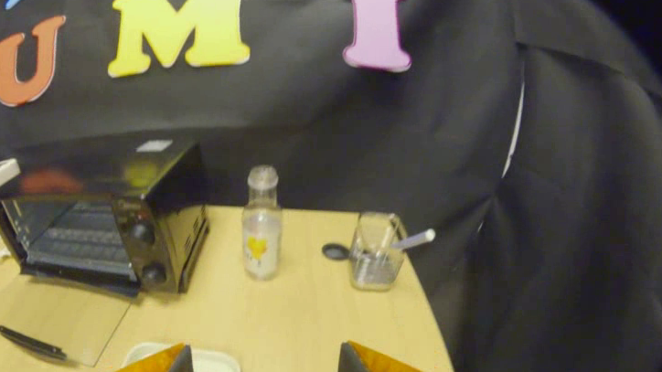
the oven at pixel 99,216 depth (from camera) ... 45.1 centimeters
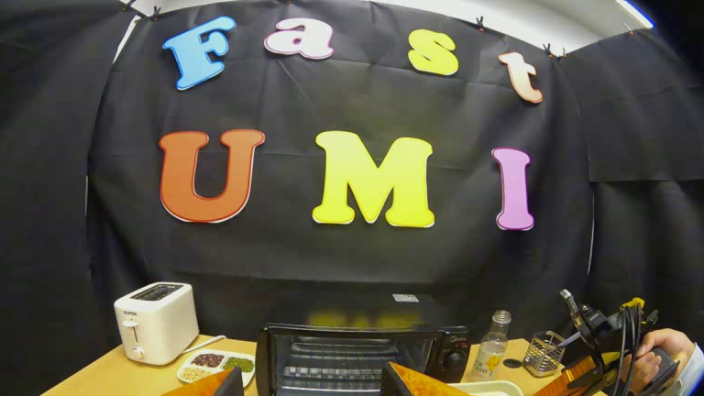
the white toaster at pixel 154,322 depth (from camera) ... 41.8 centimeters
